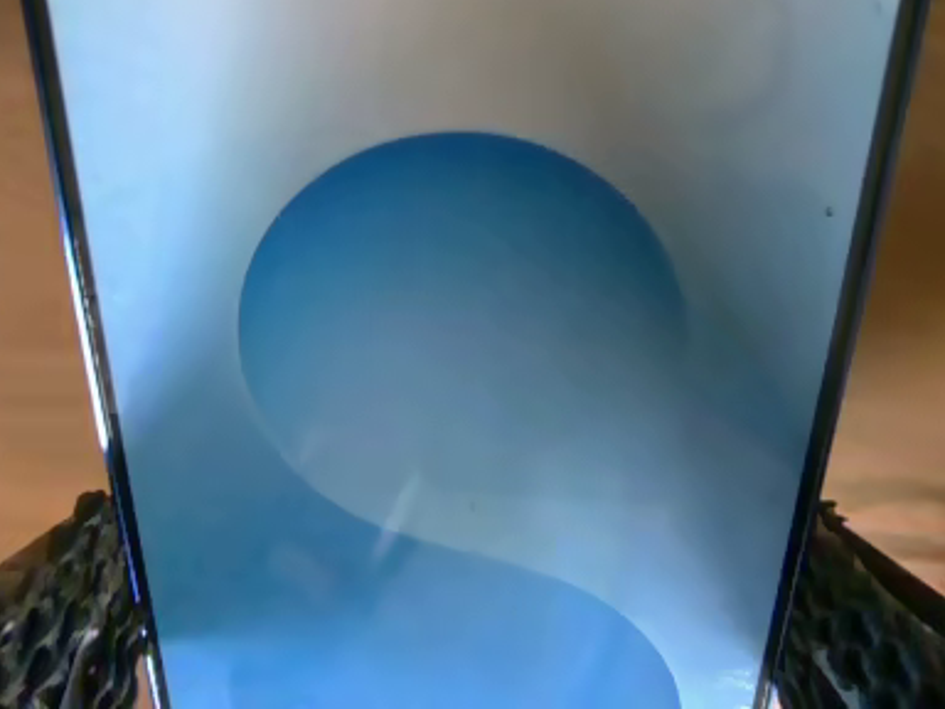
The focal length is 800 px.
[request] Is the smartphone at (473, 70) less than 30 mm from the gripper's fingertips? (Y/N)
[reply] N.
